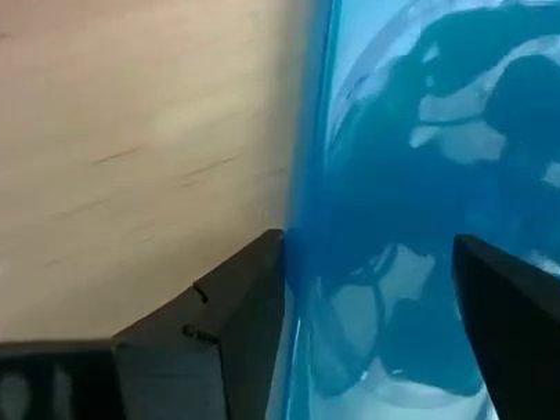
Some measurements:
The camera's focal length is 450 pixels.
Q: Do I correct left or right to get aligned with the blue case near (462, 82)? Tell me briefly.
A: Horizontally, the blue case near (462, 82) is offset from the gripper to the right.
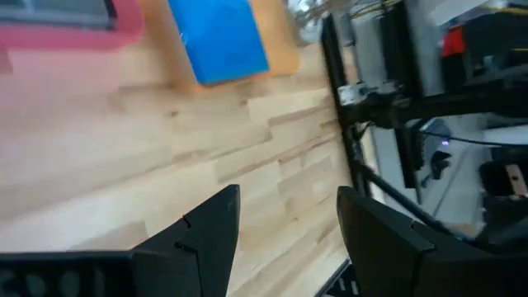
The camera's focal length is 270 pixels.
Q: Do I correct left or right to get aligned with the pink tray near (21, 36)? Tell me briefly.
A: Horizontally, the pink tray near (21, 36) is offset from the gripper to the left.
